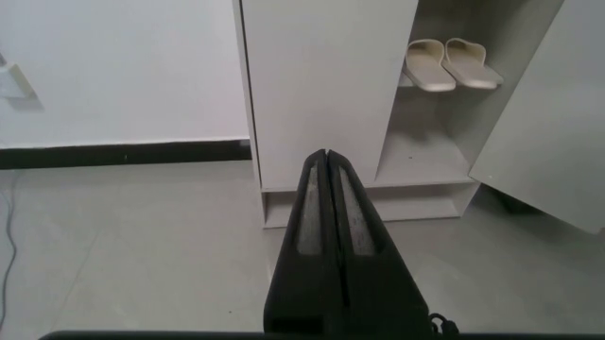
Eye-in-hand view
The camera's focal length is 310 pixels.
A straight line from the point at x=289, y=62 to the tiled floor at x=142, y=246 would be 0.590 m long.
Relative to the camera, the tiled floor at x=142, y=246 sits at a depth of 0.768 m.
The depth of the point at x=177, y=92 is 0.826 m.
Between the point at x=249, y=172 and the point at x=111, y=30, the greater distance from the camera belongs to the point at x=249, y=172.
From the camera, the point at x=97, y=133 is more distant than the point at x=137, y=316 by 0.225 m.
